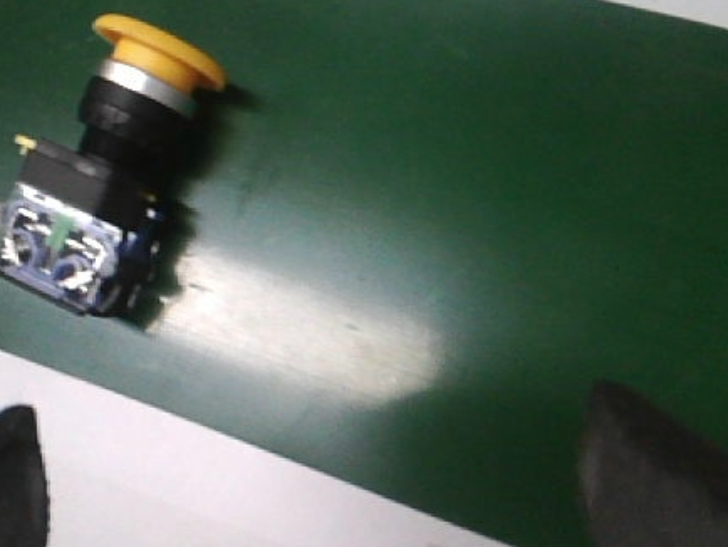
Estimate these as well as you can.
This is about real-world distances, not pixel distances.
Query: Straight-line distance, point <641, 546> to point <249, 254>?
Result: roughly 15.5 centimetres
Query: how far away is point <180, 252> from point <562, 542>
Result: roughly 13.0 centimetres
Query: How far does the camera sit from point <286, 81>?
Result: roughly 24.5 centimetres
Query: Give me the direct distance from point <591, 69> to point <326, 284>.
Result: roughly 9.7 centimetres
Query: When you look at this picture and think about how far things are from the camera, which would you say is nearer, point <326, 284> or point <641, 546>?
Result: point <641, 546>
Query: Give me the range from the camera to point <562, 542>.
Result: roughly 22.2 centimetres
